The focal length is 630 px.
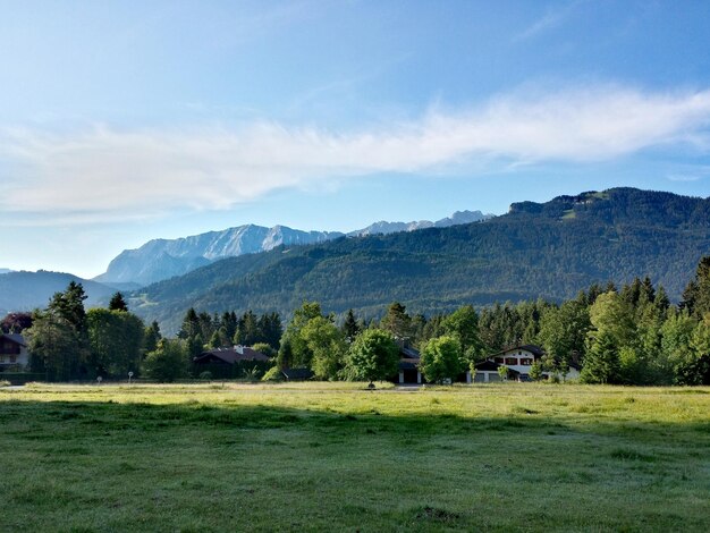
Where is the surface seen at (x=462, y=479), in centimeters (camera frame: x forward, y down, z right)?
(1920, 650, 328)

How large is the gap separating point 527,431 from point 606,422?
7172mm

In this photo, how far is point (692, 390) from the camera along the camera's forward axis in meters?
66.9

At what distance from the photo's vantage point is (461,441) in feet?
93.0

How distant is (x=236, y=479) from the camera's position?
18312 millimetres

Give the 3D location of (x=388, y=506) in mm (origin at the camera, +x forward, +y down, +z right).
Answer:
(15445, 5897, 823)

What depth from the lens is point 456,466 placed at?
21.5m

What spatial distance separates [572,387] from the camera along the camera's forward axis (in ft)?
260

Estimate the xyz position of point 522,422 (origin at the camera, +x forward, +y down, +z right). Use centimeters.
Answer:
(3603, 894, 959)

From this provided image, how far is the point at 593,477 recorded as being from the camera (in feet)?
66.7

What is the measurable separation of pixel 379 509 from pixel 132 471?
8.77m

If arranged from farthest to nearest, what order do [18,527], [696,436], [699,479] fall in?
[696,436], [699,479], [18,527]

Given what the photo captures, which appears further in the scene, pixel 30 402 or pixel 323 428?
pixel 30 402

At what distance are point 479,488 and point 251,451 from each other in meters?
10.2

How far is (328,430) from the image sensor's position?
106ft

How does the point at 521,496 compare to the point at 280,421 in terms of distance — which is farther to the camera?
the point at 280,421

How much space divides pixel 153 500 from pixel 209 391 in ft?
177

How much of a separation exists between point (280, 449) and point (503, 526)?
43.7ft

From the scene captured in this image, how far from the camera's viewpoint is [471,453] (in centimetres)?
2508

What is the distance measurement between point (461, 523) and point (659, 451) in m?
16.0

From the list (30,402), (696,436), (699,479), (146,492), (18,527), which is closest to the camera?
(18,527)

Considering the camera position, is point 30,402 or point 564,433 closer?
point 564,433

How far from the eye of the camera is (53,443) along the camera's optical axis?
83.3ft
